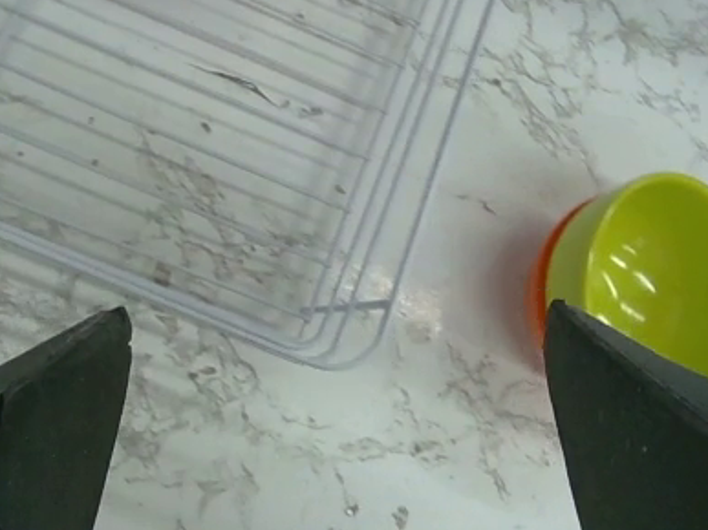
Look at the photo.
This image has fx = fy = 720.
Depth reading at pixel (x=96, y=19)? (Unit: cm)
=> 38 cm.
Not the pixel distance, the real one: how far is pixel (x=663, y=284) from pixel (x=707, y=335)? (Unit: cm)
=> 3 cm.
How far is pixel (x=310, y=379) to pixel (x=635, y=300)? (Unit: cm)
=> 17 cm.
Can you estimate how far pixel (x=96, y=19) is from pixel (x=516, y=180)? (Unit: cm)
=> 25 cm.
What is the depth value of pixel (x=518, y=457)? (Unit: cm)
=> 38 cm.
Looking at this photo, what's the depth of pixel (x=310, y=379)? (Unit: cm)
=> 36 cm.
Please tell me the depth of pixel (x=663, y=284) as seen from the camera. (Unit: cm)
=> 36 cm.
